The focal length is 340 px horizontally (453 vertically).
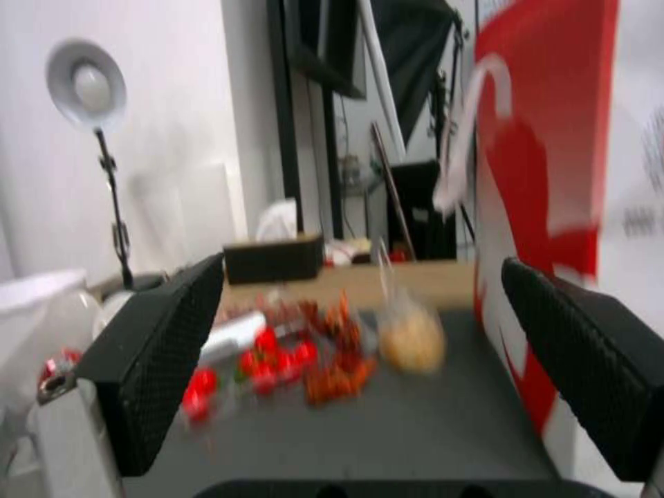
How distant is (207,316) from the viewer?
0.347ft

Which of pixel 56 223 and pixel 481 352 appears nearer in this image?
pixel 481 352

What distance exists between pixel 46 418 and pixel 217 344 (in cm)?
47.5

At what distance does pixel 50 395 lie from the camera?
6.4 centimetres

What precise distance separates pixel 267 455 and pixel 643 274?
0.333 m

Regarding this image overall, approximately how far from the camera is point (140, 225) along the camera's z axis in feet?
3.397

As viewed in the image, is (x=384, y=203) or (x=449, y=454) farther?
(x=384, y=203)

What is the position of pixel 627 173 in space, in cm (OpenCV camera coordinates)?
(19.1, -3.7, 21.6)

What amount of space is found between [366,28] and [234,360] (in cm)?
106.6

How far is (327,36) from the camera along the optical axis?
1055 millimetres

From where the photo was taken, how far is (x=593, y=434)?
0.268 feet

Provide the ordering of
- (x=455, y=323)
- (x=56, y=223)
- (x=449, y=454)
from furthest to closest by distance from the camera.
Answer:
1. (x=56, y=223)
2. (x=455, y=323)
3. (x=449, y=454)

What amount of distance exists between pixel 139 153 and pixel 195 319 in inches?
41.96

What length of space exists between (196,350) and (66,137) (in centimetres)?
128.3

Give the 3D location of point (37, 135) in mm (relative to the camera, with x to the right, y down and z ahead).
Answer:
(-968, -279, 1089)

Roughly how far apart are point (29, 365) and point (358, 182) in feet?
5.507

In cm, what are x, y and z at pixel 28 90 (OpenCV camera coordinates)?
(-97.6, -38.1, 106.7)

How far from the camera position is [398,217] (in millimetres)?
2783

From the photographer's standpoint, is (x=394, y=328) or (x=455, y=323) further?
(x=455, y=323)

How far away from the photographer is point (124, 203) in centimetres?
103.6

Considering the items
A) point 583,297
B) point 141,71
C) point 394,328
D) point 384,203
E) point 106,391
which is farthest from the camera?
point 384,203

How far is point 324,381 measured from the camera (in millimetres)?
403

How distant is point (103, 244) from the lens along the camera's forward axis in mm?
1088
